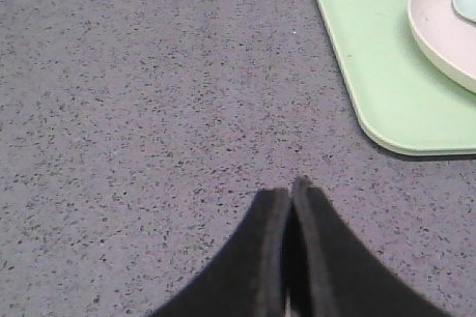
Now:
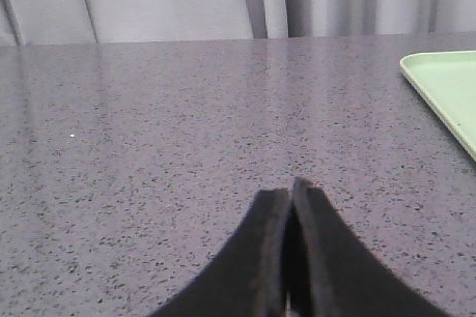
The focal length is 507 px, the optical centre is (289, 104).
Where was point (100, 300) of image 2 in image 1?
[19, 242]
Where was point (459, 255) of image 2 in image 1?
hidden
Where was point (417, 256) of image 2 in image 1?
hidden
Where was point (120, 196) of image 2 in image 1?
[29, 126]
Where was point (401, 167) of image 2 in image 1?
[291, 103]
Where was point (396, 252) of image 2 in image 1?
hidden
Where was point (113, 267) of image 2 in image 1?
[29, 207]
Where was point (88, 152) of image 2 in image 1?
out of view
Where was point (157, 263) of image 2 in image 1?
[68, 204]
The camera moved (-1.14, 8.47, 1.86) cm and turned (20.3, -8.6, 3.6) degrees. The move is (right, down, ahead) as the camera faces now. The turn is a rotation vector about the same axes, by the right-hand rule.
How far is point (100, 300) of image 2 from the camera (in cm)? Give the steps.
Same point in image 1: (19, 242)
Lens distortion: small
With the camera's turn undone = (19, 242) rotated by (-20.3, 8.6, -3.6) degrees = (88, 464)
Disparity in y = 464 − 300 = 164 px
Pixels from centre = 464 − 104 = 360 px
Depth = (focal length × move down − pixels from centre × move ahead) / disparity = (507 × 8.47 − 360 × 1.86) / 164 = (4294.29 − 669.6) / 164 = 3624.69 / 164 = 22.1 cm
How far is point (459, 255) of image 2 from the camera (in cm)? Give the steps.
Same point in image 1: hidden, so can't triangulate
Depth ≈ 24.4 cm
